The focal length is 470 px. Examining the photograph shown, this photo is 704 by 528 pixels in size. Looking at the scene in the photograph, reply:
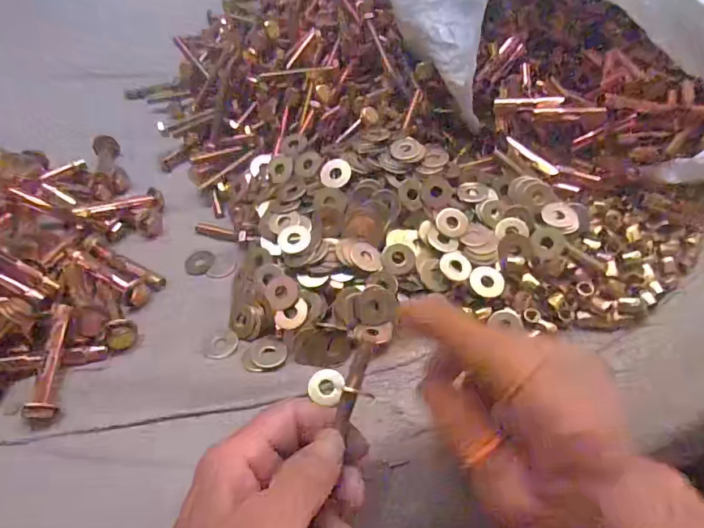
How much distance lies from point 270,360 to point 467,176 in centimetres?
18.4

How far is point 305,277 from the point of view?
29.2 centimetres

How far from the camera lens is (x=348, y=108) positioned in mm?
371

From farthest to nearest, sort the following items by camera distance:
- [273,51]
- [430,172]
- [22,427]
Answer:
[273,51] > [430,172] > [22,427]

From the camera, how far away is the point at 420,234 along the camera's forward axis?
1.004 feet

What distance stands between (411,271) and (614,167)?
0.168 meters

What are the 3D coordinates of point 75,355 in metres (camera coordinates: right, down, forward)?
(-0.162, 0.054, 0.279)

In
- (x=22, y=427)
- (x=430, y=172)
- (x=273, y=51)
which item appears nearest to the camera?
(x=22, y=427)

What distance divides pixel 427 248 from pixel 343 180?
0.071 meters

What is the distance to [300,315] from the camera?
28.8 centimetres

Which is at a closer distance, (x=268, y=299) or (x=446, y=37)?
(x=268, y=299)

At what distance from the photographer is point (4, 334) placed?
0.898ft

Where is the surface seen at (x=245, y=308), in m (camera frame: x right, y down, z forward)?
(-0.066, 0.028, 0.295)

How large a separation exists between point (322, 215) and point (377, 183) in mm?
44

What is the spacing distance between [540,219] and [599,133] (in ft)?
0.274

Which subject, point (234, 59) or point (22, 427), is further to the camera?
point (234, 59)

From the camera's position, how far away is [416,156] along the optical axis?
0.318 metres

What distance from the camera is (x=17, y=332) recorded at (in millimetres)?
278

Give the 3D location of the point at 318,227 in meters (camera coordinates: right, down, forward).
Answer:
(-0.021, -0.024, 0.301)

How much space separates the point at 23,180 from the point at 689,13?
1.516ft

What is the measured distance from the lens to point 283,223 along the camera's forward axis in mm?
306

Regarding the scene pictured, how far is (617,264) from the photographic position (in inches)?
11.54

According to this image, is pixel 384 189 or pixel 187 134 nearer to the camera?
pixel 384 189
